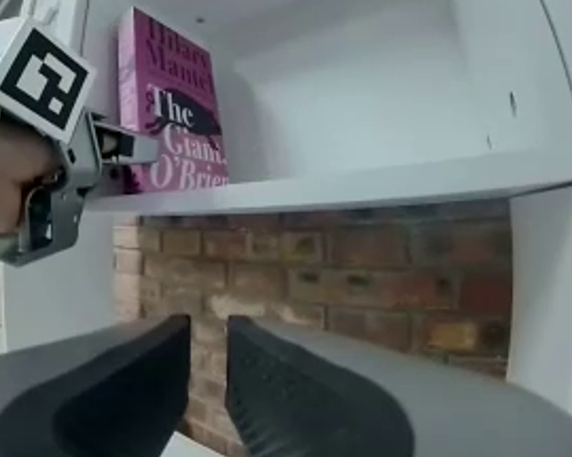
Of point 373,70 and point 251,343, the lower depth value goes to point 251,343.
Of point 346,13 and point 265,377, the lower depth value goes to point 265,377.
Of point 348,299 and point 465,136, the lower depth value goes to point 465,136.
